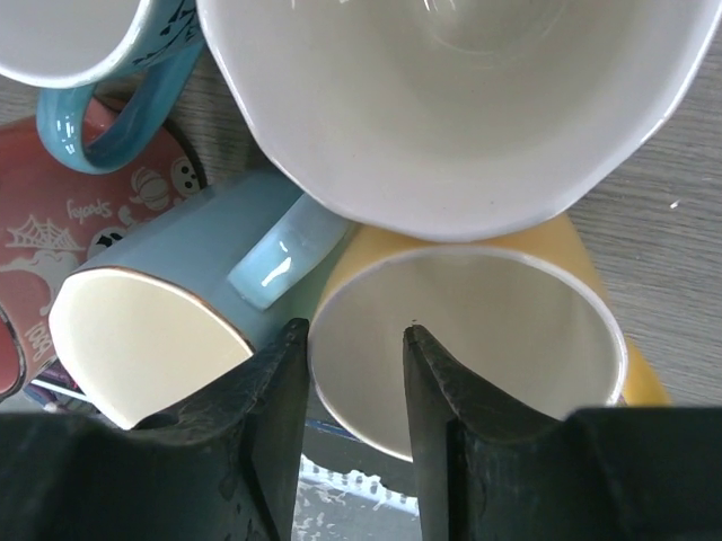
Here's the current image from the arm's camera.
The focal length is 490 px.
The yellow mug near (509, 337): left or right of the hand? Reply in plain English.
The yellow mug near (509, 337) lies to the gripper's right.
Please report the distance between the lens and the light blue mug near (169, 307). A rough figure will do. Reply in plain English.
Along the camera's viewing axis, the light blue mug near (169, 307) is 14 centimeters out.
In this picture, the light blue mug near (169, 307) is left of the gripper or right? Reply in plain English.
Measured against the claw, the light blue mug near (169, 307) lies left.
What is the lateral distance, with direction, from the gripper tips to the pink mug near (3, 220)? A rough figure will do. Reply in plain English.
Lining my fingers up with the pink mug near (3, 220) takes a sideways move of 11 centimeters left.
Along the approach direction, how far must the gripper still advance to reach the pink mug near (3, 220)? A rough figure will do. Reply in plain English.
In the pointing direction, the distance still to close between the jaws and the pink mug near (3, 220) is 3 centimeters.
